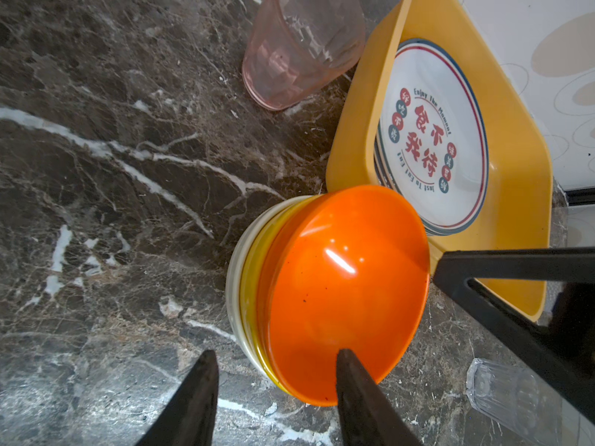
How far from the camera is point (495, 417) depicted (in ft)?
1.142

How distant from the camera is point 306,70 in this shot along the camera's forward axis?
0.165m

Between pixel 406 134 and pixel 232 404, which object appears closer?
pixel 232 404

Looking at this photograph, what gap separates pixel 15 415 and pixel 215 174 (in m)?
0.178

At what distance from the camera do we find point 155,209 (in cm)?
17.0

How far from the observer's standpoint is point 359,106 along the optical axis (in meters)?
0.217

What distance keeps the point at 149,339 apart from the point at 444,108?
0.387 meters

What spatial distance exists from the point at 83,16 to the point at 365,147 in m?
0.206

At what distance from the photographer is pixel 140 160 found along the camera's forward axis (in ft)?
0.545

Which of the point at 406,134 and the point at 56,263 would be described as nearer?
the point at 56,263

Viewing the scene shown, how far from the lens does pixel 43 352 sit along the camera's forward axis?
132mm

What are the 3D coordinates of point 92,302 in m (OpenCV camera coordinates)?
(-0.130, 0.047, 0.147)

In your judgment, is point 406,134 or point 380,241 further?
point 406,134

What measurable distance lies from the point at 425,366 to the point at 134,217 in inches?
14.16

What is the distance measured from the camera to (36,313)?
132 millimetres

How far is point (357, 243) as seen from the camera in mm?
176

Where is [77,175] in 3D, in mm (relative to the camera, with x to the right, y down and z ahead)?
(-139, -28, 146)

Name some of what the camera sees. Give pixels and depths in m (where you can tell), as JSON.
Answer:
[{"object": "white plate", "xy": [433, 135], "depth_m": 0.312}, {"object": "clear cup", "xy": [514, 397]}, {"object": "orange bowl", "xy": [340, 293], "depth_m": 0.181}, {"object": "pink cup", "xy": [301, 54], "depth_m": 0.154}]
